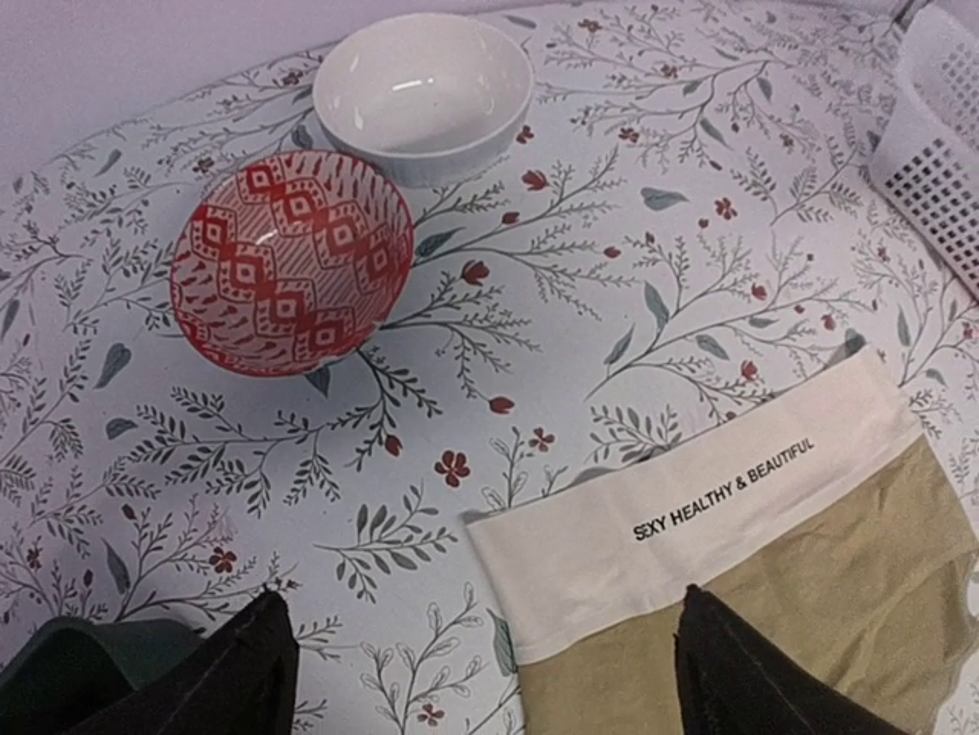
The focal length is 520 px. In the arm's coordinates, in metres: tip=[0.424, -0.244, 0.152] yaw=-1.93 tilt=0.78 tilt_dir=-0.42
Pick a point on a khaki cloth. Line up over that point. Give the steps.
Khaki cloth: at (842, 550)
Going straight down, the gripper lands at: (468, 571)
Error right in the image ~ 0.214 m
Error up in the image ~ -0.007 m (measured in the arm's xy plane; from this camera angle, the point appears above the landing spot)
Image right, in the arm's axes = (cos(yaw), sin(yaw)) = (cos(-1.93), sin(-1.93)) = (-0.352, -0.936)
Image up, in the arm's axes = (-sin(yaw), cos(yaw)) = (0.936, -0.352)
Move = error right * image right + error up * image up = 0.214 * (-0.352, -0.936) + (-0.007) * (0.936, -0.352) = (-0.082, -0.198) m
New position = tip + move = (0.424, -0.244) + (-0.082, -0.198) = (0.342, -0.442) m
Distance to move = sqrt((-0.082)**2 + (-0.198)**2) = 0.214 m
Lined up to begin with (within 0.02 m)? 0.214 >= 0.02, so no
